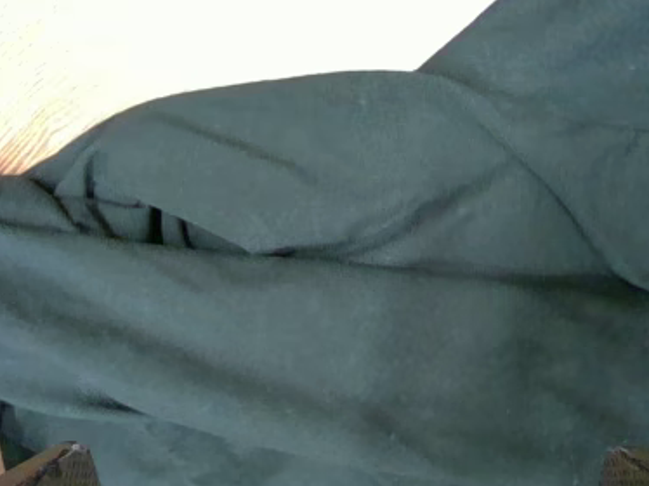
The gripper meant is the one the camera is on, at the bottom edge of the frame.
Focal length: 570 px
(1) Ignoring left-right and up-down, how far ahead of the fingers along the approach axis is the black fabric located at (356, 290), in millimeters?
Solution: around 191 mm
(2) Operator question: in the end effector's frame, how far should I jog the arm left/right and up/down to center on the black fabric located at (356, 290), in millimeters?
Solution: right 5 mm, down 61 mm
